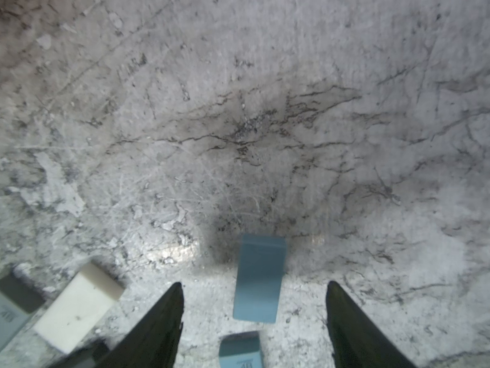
If a plan requires the white eraser @ (78, 305) to be right of the gripper in the camera view, is that requirement met?
Answer:
no
Going by the picture, should the white eraser @ (78, 305) be shifted left or right to make it less off-centre?
Answer:
right
